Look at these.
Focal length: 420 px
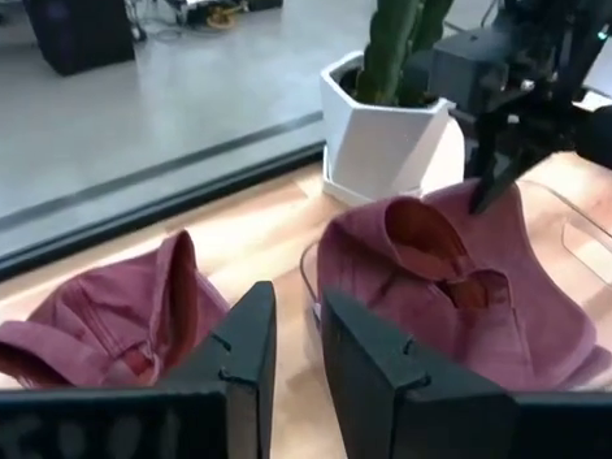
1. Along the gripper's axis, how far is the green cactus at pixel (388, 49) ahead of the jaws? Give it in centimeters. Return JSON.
{"value_cm": 33.3}
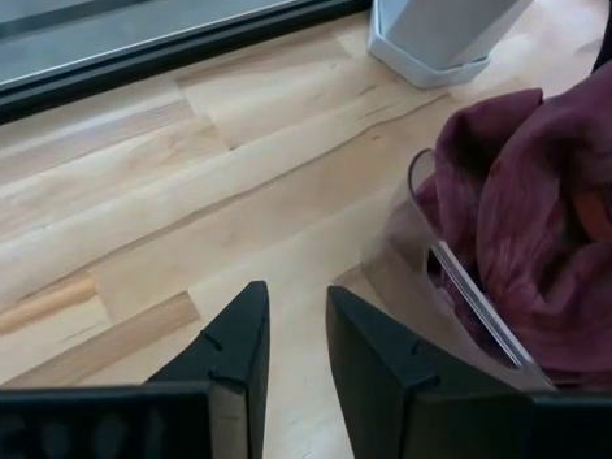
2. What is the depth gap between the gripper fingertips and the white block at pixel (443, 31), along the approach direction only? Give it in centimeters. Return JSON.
{"value_cm": 30.2}
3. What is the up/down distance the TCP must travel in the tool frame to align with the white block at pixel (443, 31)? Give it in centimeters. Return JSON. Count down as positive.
{"down_cm": -9.2}
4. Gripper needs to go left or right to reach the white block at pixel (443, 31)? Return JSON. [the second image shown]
{"value": "right"}
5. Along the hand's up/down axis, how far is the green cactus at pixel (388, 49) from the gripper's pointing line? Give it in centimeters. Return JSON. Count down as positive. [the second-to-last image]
{"down_cm": -7.9}
